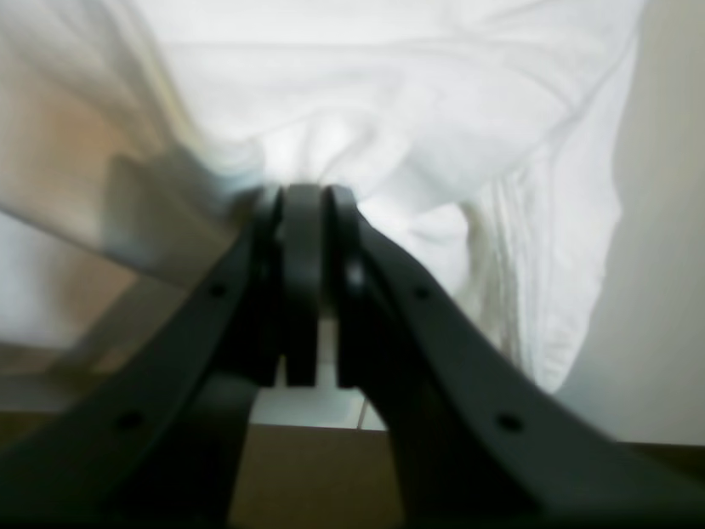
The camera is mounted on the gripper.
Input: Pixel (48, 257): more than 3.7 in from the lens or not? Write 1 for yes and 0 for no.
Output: 1
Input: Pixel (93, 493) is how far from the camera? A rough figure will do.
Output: roughly 5 cm
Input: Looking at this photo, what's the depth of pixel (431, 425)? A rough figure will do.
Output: roughly 7 cm
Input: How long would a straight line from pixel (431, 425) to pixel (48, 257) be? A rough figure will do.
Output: roughly 11 cm
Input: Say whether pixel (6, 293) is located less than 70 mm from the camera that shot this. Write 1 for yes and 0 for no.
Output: 0
